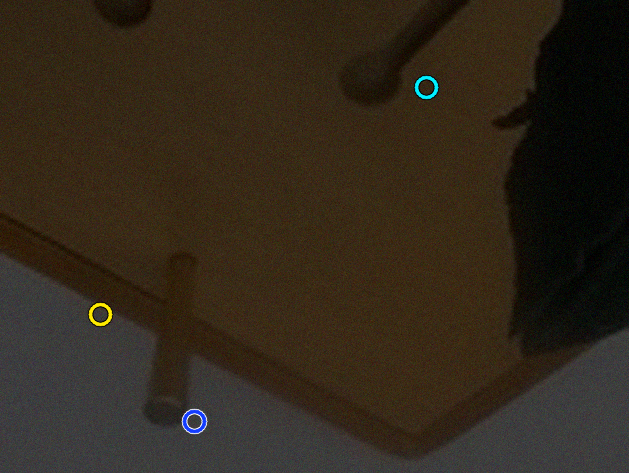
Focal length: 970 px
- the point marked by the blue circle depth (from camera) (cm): 26.7
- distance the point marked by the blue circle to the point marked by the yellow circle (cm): 4.6
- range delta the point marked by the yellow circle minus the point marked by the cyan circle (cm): 6.3
